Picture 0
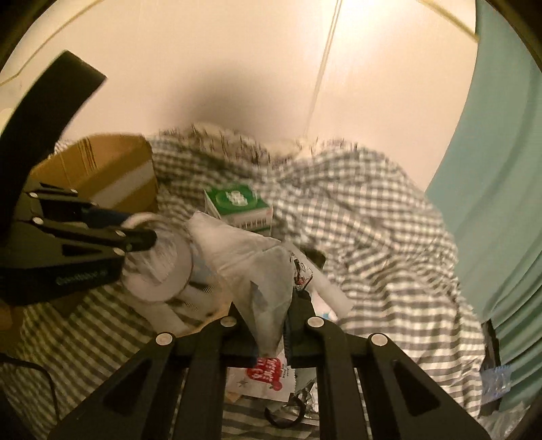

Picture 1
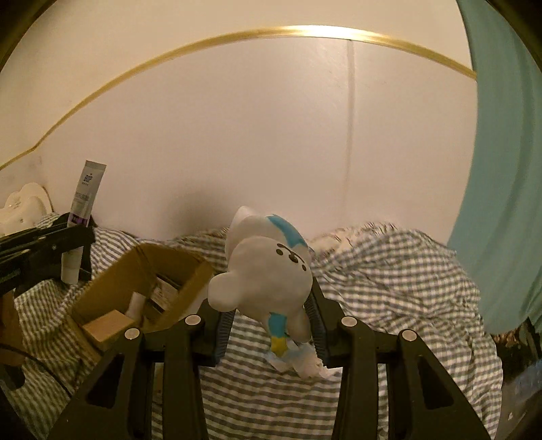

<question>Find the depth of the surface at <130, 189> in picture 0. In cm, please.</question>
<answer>About 26.7 centimeters.</answer>
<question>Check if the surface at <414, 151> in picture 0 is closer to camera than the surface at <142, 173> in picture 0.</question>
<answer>Nope</answer>
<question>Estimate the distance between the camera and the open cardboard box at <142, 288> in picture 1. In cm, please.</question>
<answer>I'd estimate 44.1 centimeters.</answer>
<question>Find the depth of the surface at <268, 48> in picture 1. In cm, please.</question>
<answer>The depth is 31.2 centimeters.</answer>
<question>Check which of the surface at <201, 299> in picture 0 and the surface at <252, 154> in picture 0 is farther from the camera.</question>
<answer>The surface at <252, 154> in picture 0, by depth.</answer>
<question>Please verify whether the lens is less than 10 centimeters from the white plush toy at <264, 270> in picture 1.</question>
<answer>Yep</answer>
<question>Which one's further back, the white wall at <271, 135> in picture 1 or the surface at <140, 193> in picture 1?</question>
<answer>The surface at <140, 193> in picture 1 is the more distant one.</answer>
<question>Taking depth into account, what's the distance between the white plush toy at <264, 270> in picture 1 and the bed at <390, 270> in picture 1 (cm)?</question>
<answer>Close to 41.2 centimeters.</answer>
